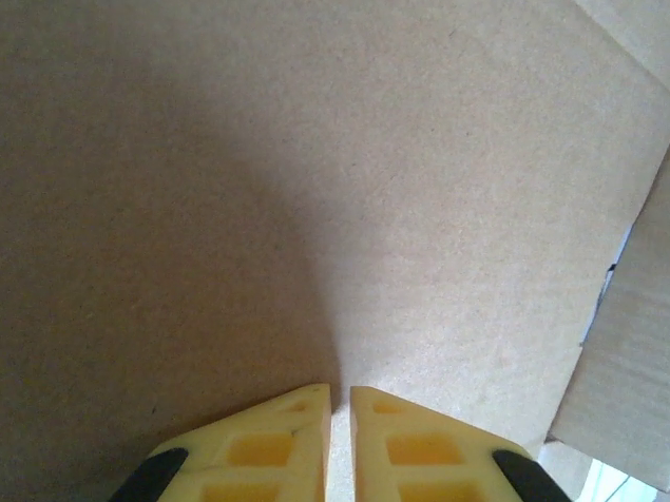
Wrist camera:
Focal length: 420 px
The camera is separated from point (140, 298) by 2.7 inches.
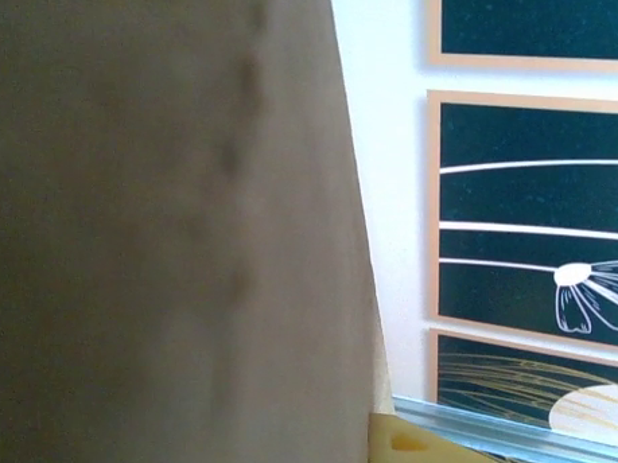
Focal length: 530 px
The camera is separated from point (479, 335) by 25.5 inches.
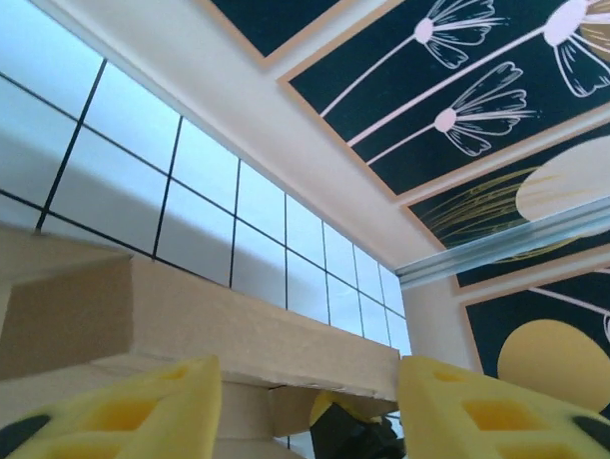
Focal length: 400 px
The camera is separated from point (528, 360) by 28.7 inches.
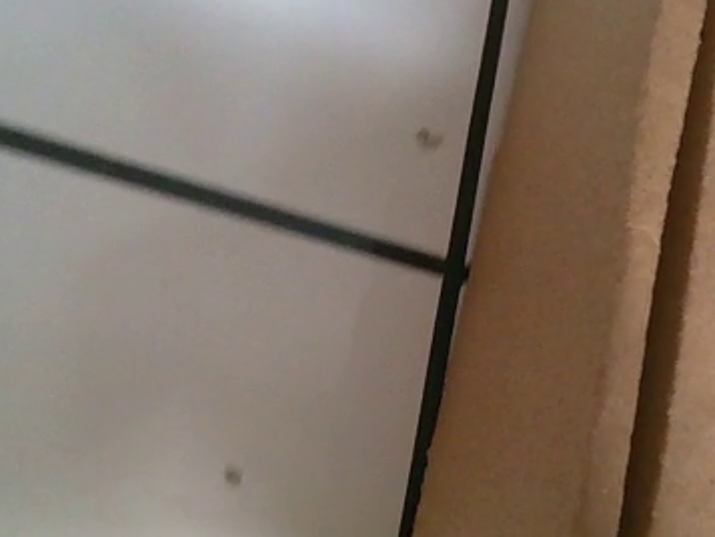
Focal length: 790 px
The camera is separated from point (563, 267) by 4.6 inches.
